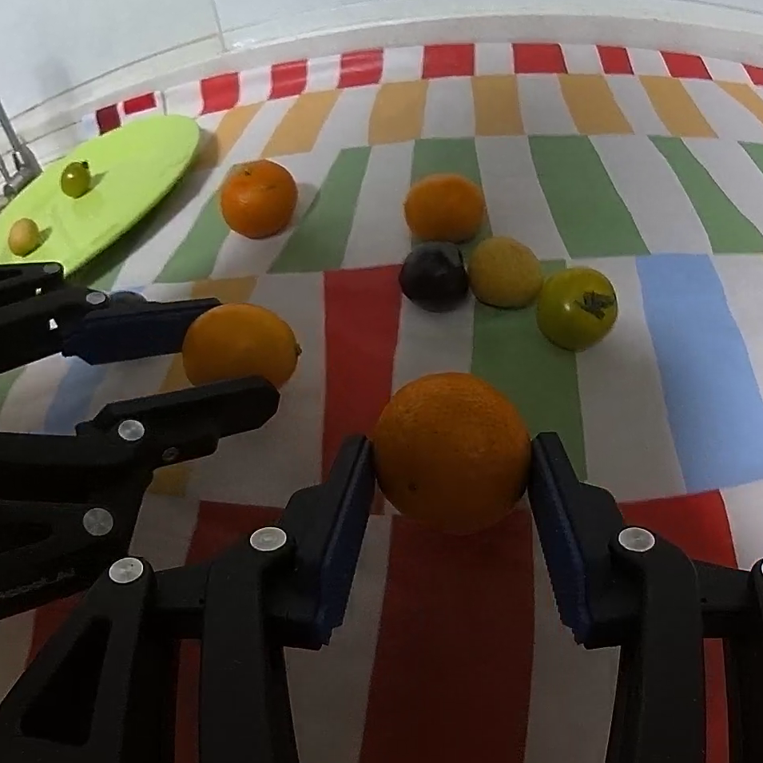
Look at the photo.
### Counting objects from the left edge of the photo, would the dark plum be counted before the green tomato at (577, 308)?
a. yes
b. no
a. yes

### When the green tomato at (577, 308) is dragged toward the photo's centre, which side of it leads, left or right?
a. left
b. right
a. left

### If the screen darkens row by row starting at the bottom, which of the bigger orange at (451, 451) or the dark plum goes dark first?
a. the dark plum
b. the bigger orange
b. the bigger orange

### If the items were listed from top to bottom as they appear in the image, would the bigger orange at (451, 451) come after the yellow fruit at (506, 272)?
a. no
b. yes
b. yes

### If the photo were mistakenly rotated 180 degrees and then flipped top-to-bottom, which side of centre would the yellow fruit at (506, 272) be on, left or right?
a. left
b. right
a. left

